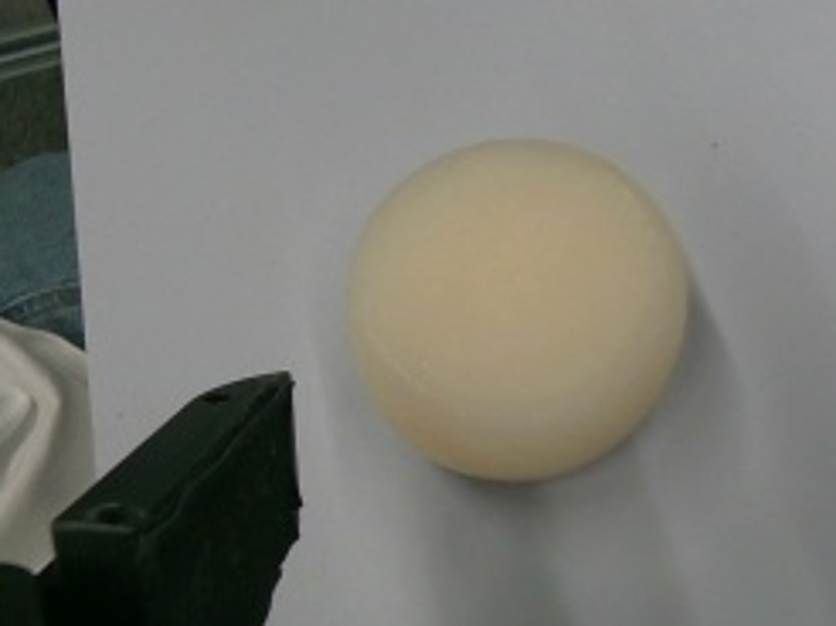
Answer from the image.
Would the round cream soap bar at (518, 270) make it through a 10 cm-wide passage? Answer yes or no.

yes

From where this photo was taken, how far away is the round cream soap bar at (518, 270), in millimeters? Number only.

132

